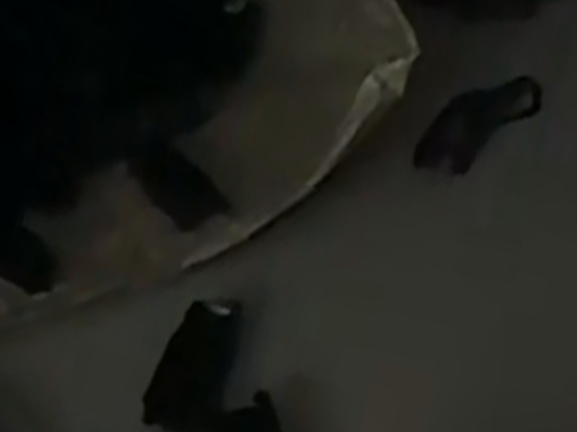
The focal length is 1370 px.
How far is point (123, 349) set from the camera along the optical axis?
1.630 ft

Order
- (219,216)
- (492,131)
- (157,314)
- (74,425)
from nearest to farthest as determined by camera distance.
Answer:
(74,425), (157,314), (219,216), (492,131)

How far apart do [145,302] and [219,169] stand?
3.69 inches

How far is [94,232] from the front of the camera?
0.57 metres

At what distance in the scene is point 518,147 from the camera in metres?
0.65

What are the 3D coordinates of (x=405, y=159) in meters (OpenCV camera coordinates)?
(0.053, -0.026, 0.625)

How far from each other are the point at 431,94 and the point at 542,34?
186 millimetres

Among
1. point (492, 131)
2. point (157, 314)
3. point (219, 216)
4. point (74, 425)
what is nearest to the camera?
point (74, 425)

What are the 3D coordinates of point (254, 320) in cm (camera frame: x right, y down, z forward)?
(-1.3, 3.9, 51.1)

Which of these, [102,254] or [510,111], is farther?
[510,111]

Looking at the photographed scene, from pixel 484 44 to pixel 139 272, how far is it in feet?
0.97

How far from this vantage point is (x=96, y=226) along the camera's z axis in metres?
0.58

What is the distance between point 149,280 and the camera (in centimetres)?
53.7

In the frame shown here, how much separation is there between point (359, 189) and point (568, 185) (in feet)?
0.38

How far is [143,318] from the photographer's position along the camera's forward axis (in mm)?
515

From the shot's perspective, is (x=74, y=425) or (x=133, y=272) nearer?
(x=74, y=425)

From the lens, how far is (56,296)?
0.54 metres

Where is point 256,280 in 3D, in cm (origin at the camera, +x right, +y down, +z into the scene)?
(-1.3, 2.6, 54.9)

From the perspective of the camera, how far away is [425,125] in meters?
0.62

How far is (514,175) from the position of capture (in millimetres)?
654

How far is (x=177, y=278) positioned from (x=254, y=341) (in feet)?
0.17
